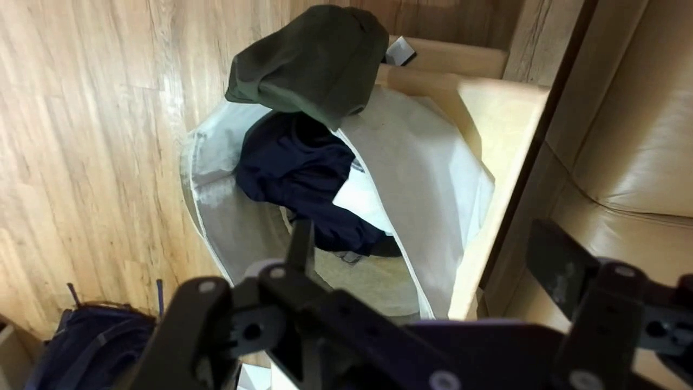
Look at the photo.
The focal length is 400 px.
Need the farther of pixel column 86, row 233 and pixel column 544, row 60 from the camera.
pixel column 86, row 233
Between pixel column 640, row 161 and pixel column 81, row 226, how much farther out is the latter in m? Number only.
0.85
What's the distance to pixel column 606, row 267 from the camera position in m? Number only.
0.12
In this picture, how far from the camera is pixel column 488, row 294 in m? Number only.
1.35
